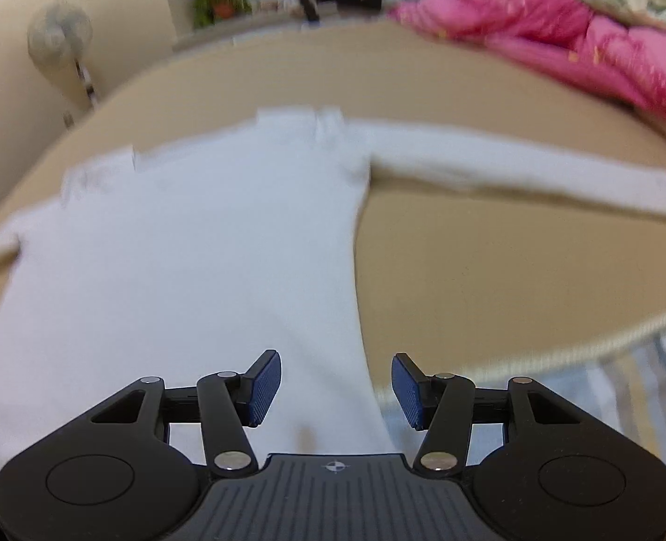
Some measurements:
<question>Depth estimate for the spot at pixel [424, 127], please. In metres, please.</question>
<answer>0.454 m</answer>
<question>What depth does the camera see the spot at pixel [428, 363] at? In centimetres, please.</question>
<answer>22.6 cm</answer>
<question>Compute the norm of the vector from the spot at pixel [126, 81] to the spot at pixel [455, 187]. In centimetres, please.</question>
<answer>256.6 cm</answer>
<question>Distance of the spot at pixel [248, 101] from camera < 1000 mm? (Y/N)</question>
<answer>Y</answer>
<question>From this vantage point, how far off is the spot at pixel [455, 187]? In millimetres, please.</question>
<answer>348 mm</answer>
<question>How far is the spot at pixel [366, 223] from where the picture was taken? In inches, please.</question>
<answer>12.7 in</answer>
